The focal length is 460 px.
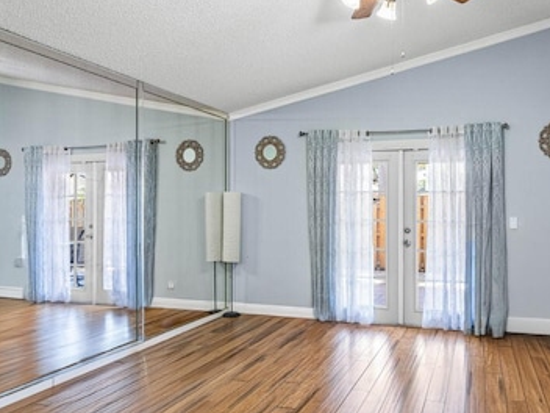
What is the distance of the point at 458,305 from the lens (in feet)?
15.1

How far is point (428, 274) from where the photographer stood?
15.6ft

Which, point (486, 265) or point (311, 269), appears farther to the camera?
point (311, 269)

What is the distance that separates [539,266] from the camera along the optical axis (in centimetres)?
434

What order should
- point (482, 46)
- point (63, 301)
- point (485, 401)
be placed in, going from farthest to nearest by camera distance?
point (482, 46) → point (63, 301) → point (485, 401)

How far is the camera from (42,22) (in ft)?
11.0

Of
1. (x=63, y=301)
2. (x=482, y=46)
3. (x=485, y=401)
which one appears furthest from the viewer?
(x=482, y=46)

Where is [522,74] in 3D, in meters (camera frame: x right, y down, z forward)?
(2.59, -1.38, 4.48)

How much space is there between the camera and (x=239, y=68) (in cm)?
456

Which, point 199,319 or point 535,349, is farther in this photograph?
point 199,319

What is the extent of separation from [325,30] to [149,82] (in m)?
1.75

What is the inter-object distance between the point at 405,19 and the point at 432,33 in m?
0.50

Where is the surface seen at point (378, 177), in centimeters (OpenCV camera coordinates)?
(122, -33, 517)

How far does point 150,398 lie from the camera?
3218mm

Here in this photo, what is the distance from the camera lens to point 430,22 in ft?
13.5

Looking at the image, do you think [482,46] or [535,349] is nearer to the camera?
[535,349]

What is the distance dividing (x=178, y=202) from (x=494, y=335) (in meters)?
3.61

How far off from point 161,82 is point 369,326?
3.31m

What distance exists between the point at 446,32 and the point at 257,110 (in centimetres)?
241

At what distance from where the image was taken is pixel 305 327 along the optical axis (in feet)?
16.4

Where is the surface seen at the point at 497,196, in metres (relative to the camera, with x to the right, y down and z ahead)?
(2.32, -0.11, 4.46)

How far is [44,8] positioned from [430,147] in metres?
3.55

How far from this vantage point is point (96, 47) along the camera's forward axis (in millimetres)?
3796
